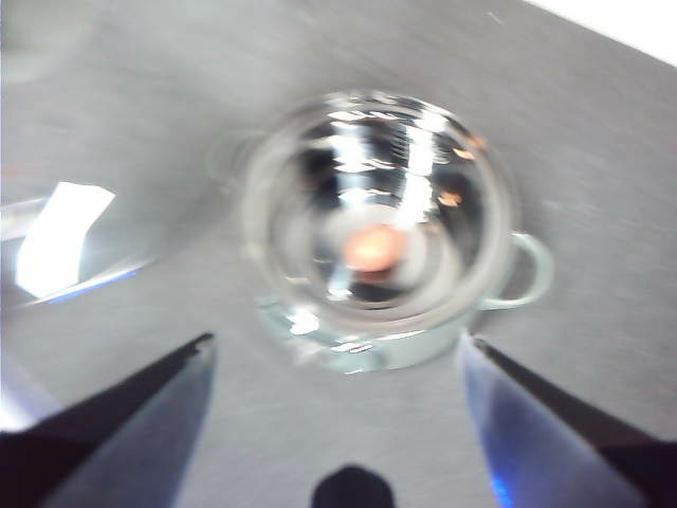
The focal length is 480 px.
gripper needs to line up with the pot at column 507, row 189 — move left or right?
=> right
In camera-relative terms, what left/right, up/down and forward/back movement carries the reddish-brown egg at column 374, row 248 to the position of the pot at column 507, row 189? (in cm) Roughly is fine.
=> right 11cm, up 5cm, back 5cm
